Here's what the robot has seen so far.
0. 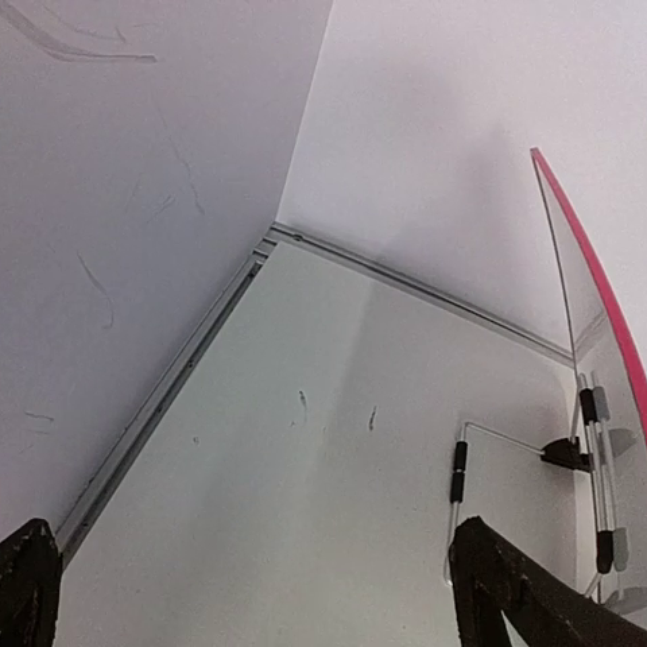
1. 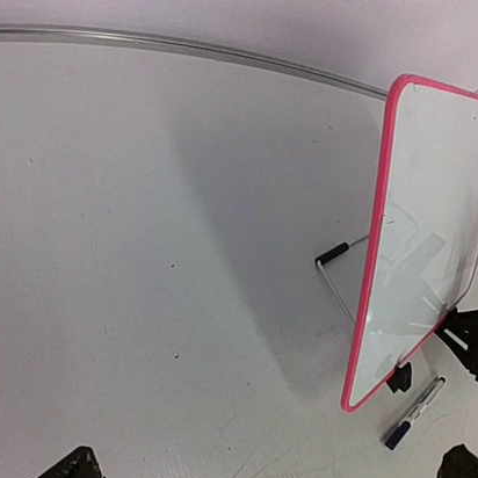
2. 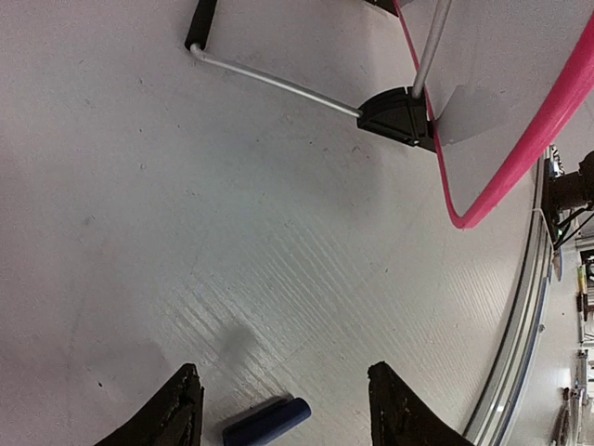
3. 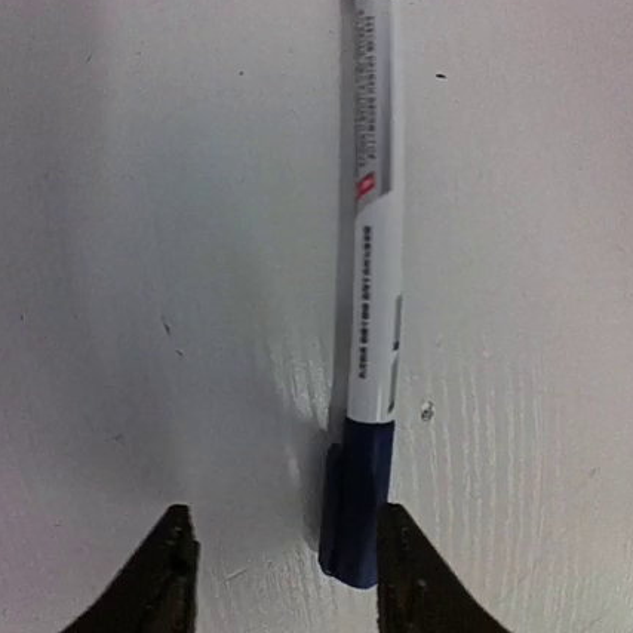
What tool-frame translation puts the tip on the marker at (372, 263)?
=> Right: 0.017 meters, then up: 0.041 meters, then forward: 0.037 meters
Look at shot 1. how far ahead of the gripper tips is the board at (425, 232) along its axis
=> 0.231 meters
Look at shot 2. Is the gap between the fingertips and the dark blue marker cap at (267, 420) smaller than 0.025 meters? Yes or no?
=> No
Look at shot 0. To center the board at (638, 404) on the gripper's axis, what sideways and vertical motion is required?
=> Right: 0.125 meters, then up: 0.011 meters
